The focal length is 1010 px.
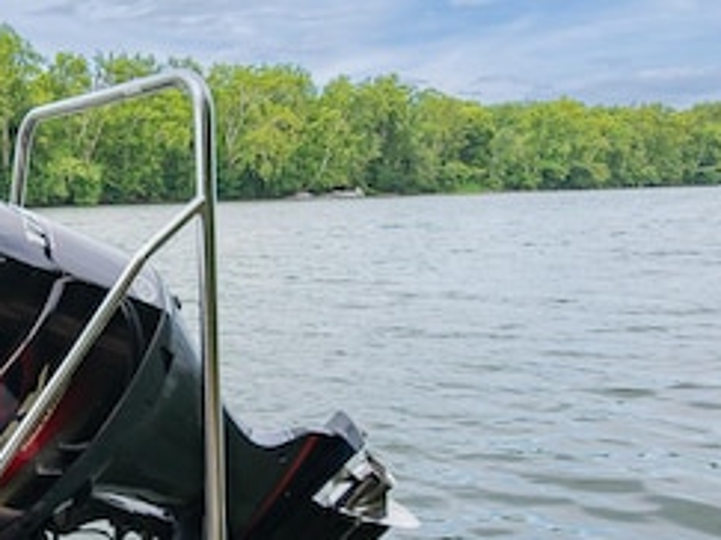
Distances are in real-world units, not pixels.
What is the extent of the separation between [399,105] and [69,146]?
23.4 meters

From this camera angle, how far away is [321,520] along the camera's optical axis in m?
2.16

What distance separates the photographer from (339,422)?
223 cm

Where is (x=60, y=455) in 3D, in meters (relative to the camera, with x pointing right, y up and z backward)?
(-0.52, -0.33, -1.70)

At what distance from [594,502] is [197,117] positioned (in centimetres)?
277

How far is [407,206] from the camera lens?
38.3 metres

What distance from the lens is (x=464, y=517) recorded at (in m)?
3.76

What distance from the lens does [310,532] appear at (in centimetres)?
216

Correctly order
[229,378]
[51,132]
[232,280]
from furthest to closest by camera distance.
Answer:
[51,132] → [232,280] → [229,378]

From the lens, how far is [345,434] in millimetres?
2189

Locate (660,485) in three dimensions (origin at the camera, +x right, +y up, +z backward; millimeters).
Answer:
(1118, -832, -4177)

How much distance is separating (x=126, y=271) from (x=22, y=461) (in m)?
0.37

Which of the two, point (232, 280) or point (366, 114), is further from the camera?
point (366, 114)

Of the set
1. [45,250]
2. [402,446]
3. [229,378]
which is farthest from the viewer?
[229,378]

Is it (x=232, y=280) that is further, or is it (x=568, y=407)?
(x=232, y=280)

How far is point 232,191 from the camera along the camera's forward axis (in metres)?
40.5

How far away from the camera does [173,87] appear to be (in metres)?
1.78

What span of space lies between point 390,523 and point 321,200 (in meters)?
44.1

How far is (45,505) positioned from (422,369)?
503cm

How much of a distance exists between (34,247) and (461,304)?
8.37 meters

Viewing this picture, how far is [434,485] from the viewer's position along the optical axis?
13.6 feet

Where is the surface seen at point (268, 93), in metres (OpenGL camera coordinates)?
(-4.29, 8.02, -46.17)

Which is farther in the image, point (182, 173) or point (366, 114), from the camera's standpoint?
point (366, 114)
